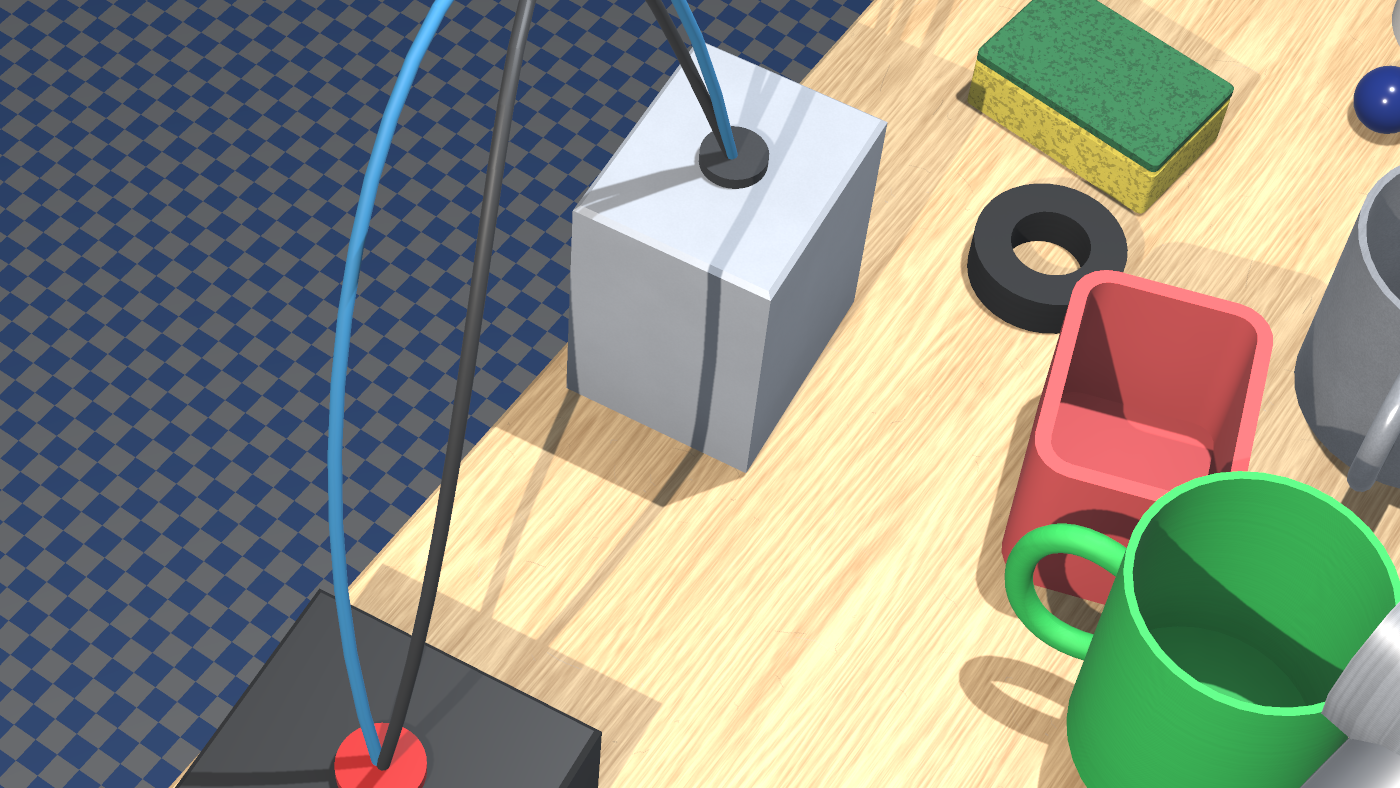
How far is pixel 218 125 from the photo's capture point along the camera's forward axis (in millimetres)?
2116

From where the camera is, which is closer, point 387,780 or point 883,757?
point 387,780

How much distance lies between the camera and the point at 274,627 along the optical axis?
185.3 cm

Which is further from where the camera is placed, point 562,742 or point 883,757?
point 883,757

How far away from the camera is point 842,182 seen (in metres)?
0.914

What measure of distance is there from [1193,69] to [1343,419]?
170 mm

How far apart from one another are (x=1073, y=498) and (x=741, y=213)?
0.153 metres

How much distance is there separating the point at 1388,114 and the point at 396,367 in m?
1.058

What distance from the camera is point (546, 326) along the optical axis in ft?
6.630

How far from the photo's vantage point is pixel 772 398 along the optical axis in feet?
3.140

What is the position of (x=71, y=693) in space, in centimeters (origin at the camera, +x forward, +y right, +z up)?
(181.2, -44.1, -21.0)

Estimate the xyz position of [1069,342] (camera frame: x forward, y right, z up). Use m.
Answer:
(0.928, 0.133, 0.019)

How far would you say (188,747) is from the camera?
1794mm

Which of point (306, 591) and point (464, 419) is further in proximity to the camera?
point (306, 591)

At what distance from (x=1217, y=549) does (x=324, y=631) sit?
1.014 ft

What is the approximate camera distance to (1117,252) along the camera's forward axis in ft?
3.355

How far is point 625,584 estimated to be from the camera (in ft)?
3.095
